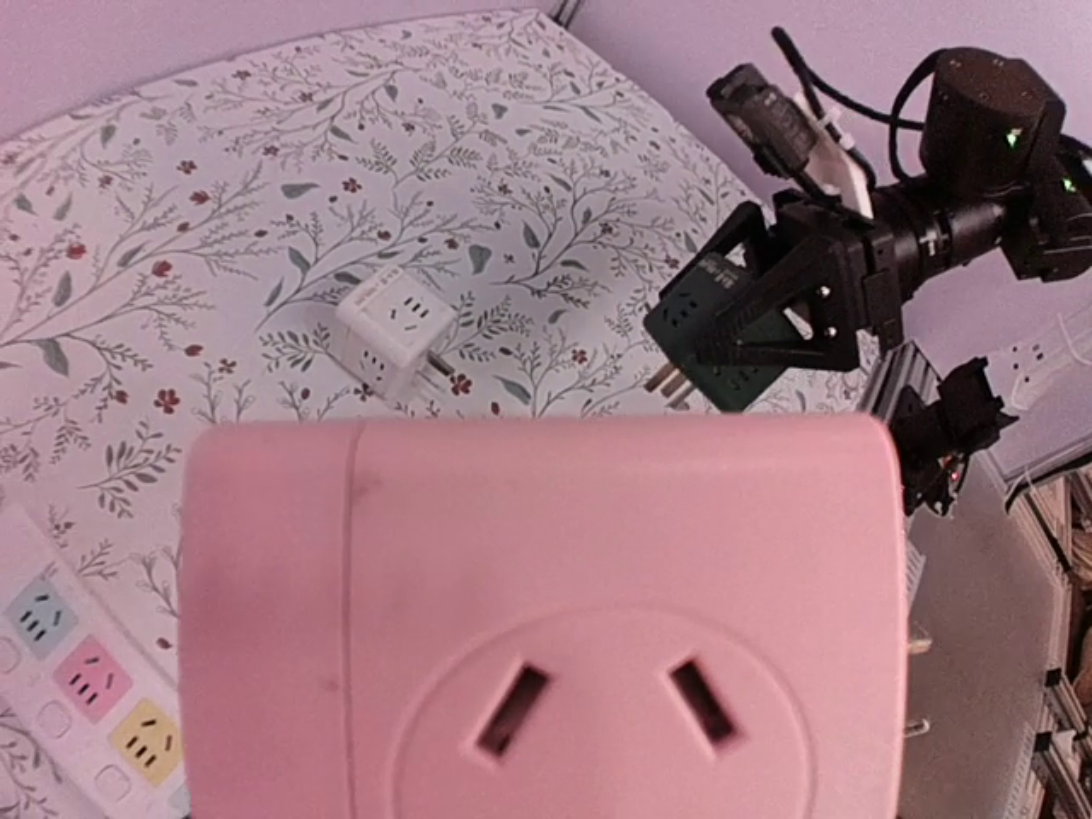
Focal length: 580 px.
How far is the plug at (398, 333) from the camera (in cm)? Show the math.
Real size ≈ 7.1 cm
Opposite edges: (360, 378), (434, 293)
Size in pixels = √((434 − 360)² + (378 − 293)²) = 113 px
Depth = focal length × real size ÷ size in pixels = 580 × 7.1 ÷ 113 = 36.4 cm
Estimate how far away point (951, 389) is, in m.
0.519
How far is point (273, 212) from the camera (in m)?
0.403
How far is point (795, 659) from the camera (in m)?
0.037
